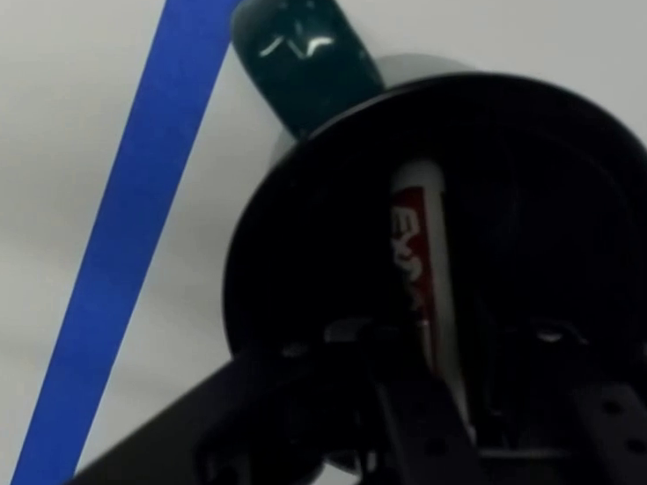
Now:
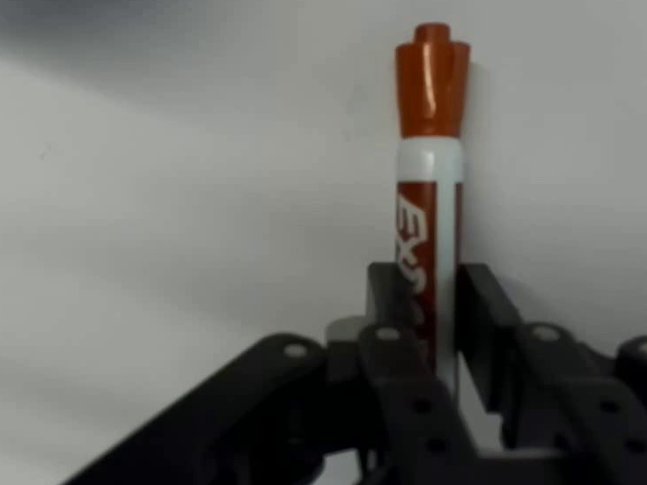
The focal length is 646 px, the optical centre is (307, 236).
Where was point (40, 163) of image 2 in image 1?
hidden
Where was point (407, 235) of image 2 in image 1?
moved
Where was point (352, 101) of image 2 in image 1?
hidden
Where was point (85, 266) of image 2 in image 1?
hidden
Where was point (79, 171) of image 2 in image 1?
hidden
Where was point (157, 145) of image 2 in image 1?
hidden
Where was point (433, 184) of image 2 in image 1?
moved
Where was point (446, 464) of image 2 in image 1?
on the gripper
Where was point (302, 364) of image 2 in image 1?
on the gripper
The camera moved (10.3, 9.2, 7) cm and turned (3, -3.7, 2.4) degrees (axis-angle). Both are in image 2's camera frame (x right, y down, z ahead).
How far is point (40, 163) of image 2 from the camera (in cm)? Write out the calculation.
Match in image 1: hidden, so can't triangulate
Depth by eye ≈ 18.3 cm
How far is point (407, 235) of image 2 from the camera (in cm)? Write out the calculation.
Match in image 1: it moved, so can't triangulate
Depth by eye ≈ 16.4 cm
